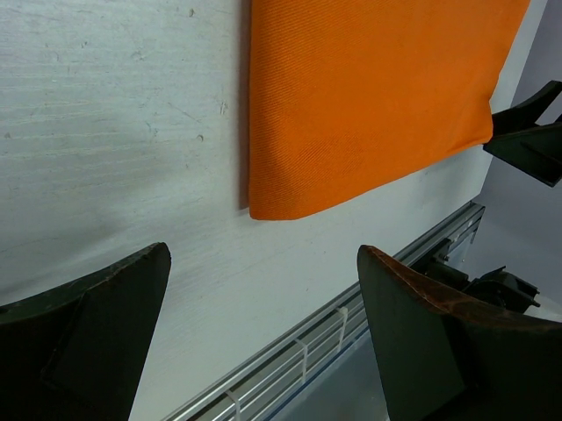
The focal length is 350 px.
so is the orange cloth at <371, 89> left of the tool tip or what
No

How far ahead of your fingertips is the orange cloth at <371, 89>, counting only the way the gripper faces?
Still 4.9 inches.

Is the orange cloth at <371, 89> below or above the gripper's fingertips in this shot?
The orange cloth at <371, 89> appears above the gripper's fingertips in the shot.

